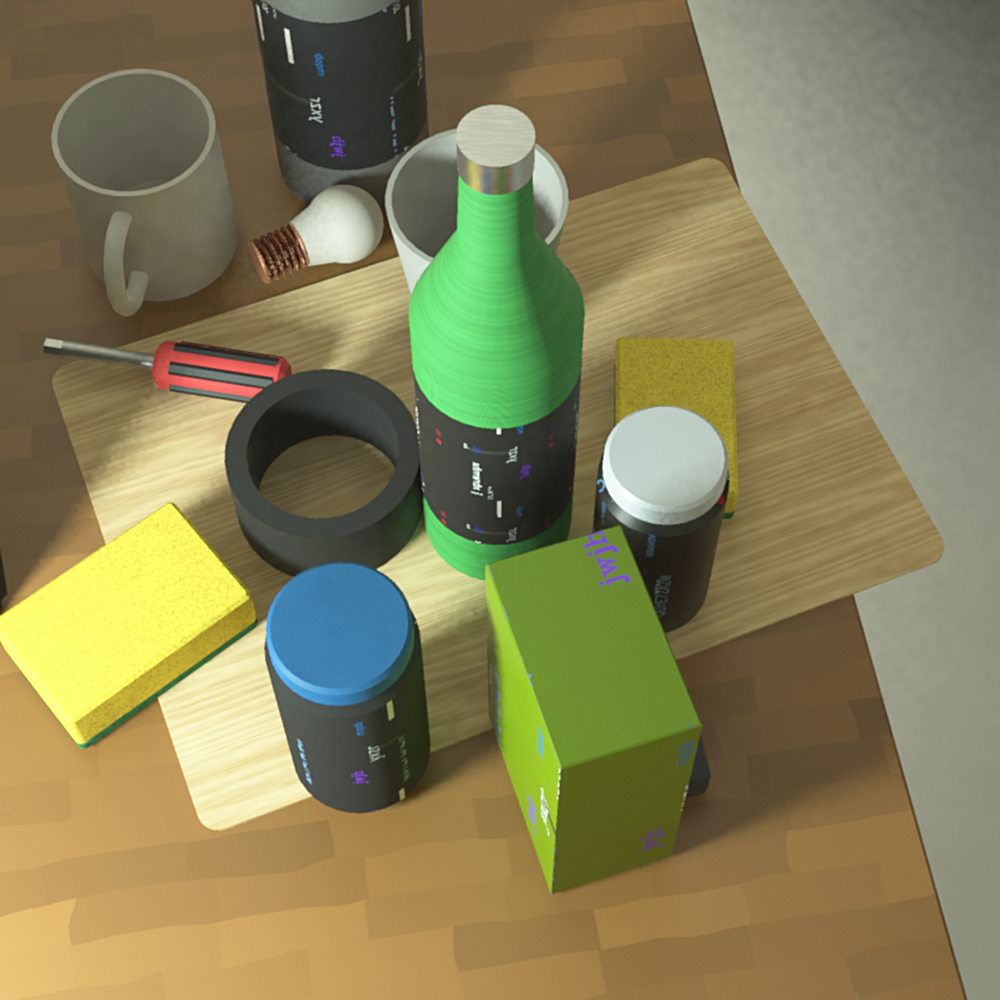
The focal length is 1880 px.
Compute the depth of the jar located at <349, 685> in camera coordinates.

It's roughly 77.3 centimetres from the lens.

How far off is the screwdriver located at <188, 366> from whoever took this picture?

98.9 centimetres or so.

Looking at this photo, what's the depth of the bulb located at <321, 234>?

The camera is 102.0 centimetres from the bulb located at <321, 234>.

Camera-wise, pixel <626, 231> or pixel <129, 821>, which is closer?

Pixel <129, 821> is nearer.

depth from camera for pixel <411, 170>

The depth is 95.8 centimetres.

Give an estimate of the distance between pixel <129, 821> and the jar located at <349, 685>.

18.6 centimetres

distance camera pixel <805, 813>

Somewhere near 89.8 centimetres.

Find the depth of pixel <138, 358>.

100.1 centimetres from the camera.

